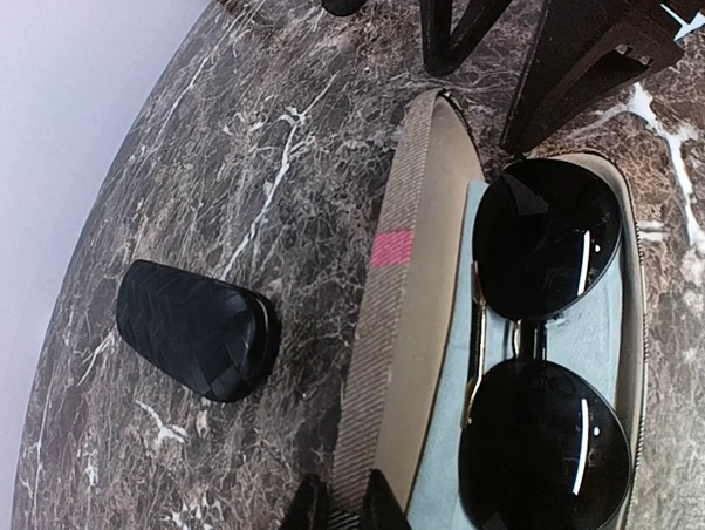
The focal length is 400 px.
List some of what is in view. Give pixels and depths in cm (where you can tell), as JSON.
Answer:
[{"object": "black woven case", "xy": [198, 328], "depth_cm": 19.0}, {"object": "sunglasses", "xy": [545, 442], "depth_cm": 10.0}, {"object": "striped case", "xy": [405, 342]}]

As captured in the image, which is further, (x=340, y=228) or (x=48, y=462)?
(x=48, y=462)

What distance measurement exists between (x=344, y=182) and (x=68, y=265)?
43.4cm

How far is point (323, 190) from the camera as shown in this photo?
0.767 feet

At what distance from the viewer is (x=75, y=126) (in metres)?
0.456

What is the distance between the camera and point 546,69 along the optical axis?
10.2cm

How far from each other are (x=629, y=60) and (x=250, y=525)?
262 millimetres

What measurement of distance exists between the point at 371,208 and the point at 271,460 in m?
0.139

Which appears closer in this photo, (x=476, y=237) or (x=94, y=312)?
(x=476, y=237)

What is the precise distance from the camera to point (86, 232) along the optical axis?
0.444 m

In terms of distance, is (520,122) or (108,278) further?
(108,278)

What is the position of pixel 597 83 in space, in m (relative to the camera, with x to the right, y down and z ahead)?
(0.089, -0.065, 0.116)

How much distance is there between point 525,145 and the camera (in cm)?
13.9

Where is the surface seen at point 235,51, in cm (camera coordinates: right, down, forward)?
(-13.1, -24.6, 40.4)

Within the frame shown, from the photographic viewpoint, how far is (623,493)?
0.276ft

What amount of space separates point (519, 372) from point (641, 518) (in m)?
0.076

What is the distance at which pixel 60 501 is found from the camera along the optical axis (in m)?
0.273

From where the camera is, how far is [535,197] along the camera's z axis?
13.2cm
